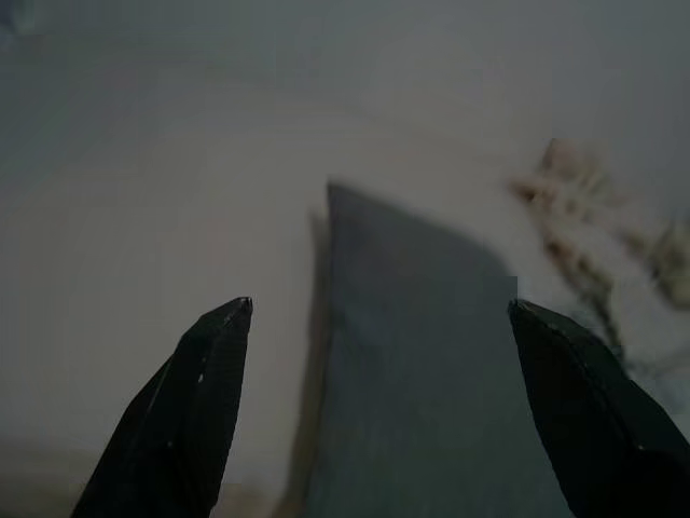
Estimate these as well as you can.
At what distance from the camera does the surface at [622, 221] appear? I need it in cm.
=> Its depth is about 86.8 cm.
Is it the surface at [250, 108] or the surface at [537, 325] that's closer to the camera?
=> The surface at [537, 325] is the nearer one.
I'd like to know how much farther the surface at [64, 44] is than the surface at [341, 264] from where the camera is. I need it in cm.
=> Looks like 42.6 cm.
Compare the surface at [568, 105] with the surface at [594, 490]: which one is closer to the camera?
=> The surface at [594, 490] is closer.
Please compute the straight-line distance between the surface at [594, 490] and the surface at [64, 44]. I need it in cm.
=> 106.6 cm
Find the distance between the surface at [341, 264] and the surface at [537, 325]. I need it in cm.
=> Around 32.7 cm, point to point.
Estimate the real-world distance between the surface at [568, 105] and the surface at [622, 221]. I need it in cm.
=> Around 25.7 cm.
